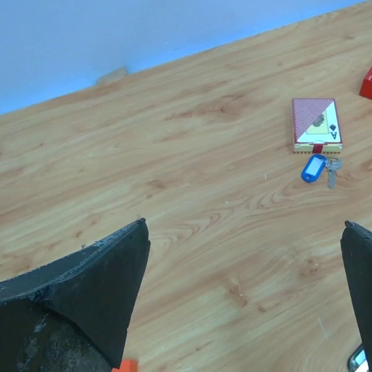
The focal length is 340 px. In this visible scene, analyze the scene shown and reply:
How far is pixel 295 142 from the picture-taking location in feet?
1.439

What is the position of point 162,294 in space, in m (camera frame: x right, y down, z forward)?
(-0.025, 0.120, 0.381)

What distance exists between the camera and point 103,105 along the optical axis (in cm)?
56.9

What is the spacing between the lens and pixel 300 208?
0.404 meters

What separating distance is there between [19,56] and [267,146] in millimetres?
395

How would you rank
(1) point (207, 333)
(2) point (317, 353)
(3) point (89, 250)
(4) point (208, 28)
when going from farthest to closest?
(4) point (208, 28), (1) point (207, 333), (2) point (317, 353), (3) point (89, 250)

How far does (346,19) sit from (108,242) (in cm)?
68.1

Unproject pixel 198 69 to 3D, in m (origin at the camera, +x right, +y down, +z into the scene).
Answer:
(0.024, -0.201, 0.584)

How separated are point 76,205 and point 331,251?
328mm

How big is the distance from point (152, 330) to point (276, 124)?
320 millimetres

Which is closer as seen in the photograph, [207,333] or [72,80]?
[207,333]

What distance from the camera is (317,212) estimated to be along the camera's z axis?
15.68 inches

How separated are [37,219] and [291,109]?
386mm

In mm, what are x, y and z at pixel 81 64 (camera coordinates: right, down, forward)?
(-168, -199, 588)

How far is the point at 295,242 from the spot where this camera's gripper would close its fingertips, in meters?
0.262

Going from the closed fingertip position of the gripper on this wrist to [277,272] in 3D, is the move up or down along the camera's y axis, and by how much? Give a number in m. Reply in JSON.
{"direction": "down", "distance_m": 0.079}

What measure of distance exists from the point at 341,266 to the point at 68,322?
342 mm

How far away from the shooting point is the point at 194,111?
52.8 centimetres

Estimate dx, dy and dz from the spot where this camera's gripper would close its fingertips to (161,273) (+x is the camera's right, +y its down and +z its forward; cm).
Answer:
(-5.3, 8.2, 24.7)

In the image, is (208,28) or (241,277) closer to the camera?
(241,277)

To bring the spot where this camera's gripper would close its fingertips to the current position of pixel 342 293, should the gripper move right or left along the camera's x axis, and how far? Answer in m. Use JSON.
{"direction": "right", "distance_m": 0.143}

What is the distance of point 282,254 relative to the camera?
37.7 cm

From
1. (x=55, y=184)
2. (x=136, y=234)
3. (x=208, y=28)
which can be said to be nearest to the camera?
(x=136, y=234)

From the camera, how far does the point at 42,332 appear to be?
77 mm

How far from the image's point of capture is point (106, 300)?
11.0 centimetres

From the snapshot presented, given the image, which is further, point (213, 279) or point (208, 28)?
point (208, 28)

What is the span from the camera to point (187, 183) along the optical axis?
1.499 ft
